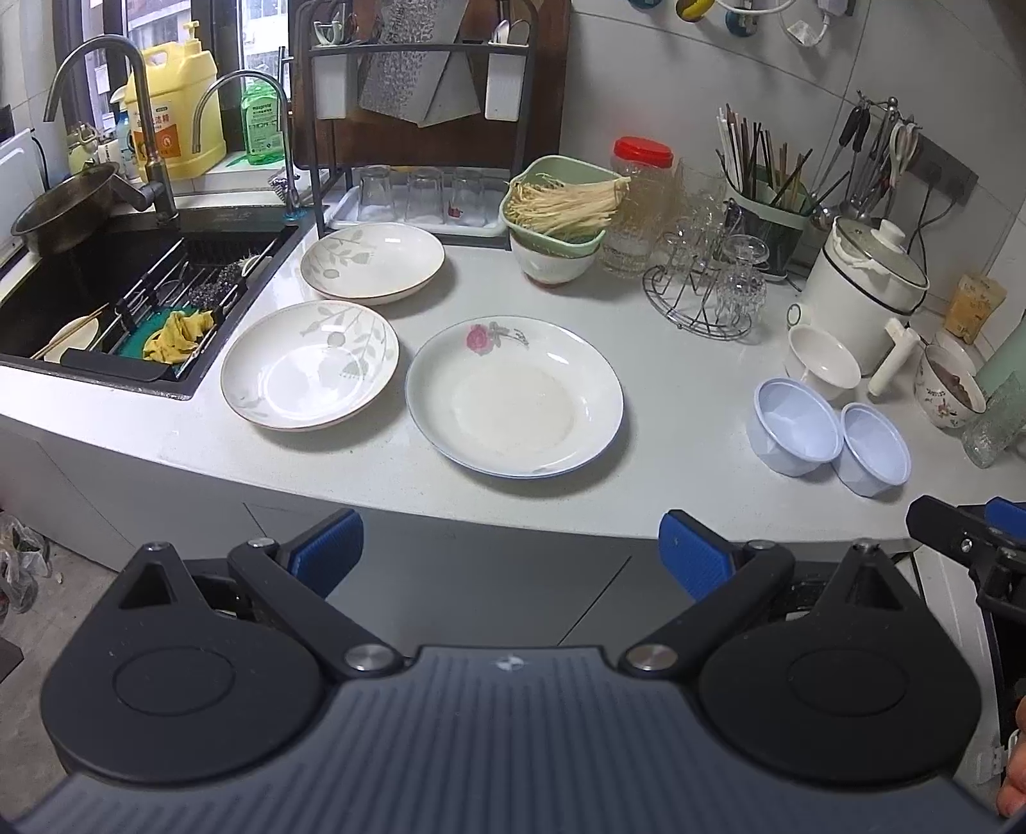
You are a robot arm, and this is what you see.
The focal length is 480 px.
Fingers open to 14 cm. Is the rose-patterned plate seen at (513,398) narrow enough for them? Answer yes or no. No.
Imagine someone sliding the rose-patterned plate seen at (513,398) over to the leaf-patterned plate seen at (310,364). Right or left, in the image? Left.
